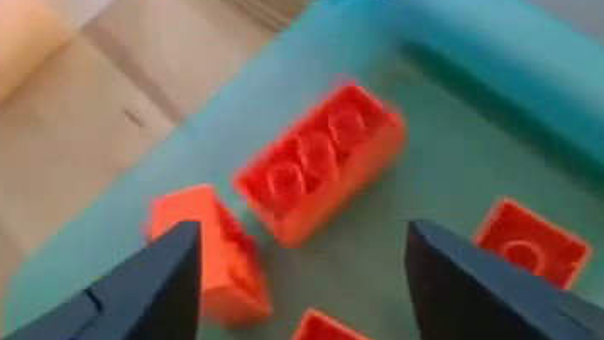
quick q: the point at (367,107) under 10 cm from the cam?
No.
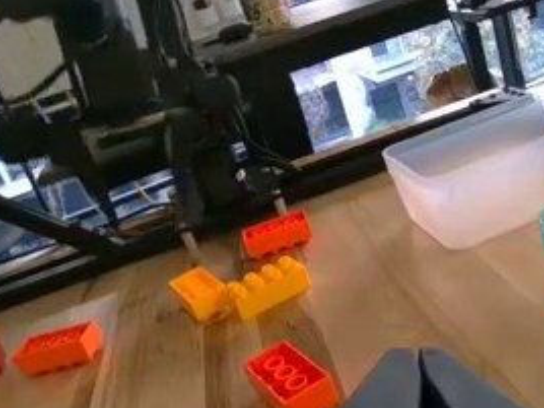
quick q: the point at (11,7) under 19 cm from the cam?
No.
